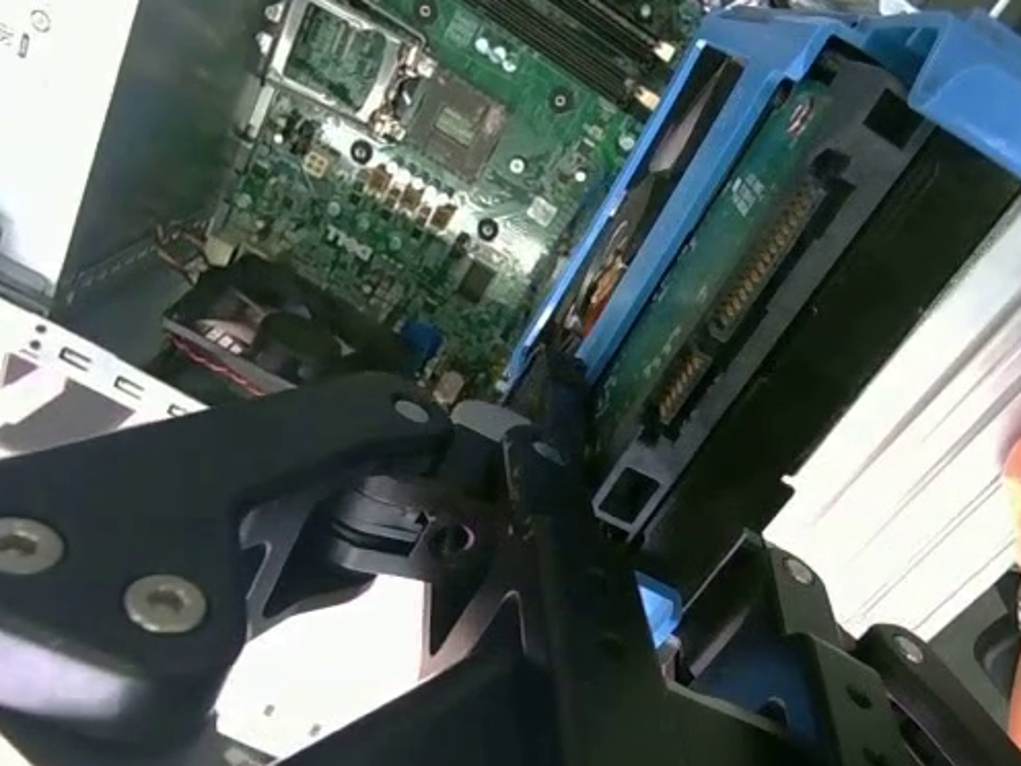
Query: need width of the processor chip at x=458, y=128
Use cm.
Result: Looks like 4.1 cm.
